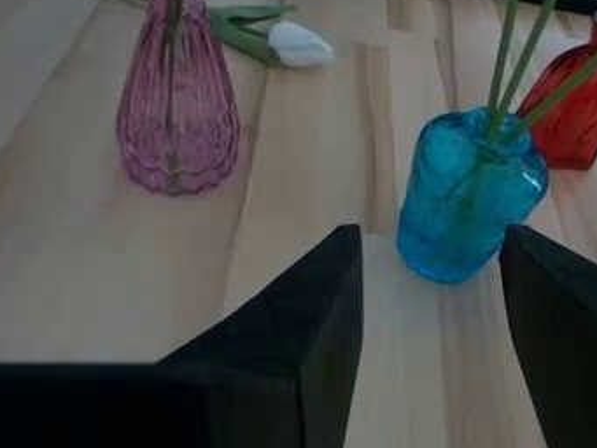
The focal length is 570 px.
From the tips of the fingers, how far forward along the approach axis is the red vase at [571, 130]?
Options: 0.279 m | 0.183 m | 0.120 m
0.279 m
Determine whether the pink vase at [177, 112] is positioned to the right of the gripper in the frame.
Options: Yes | No
No
Sideways distance, fingertips to the green stem at [547, 11]?
Options: 0.059 m to the left | 0.059 m to the right
0.059 m to the right
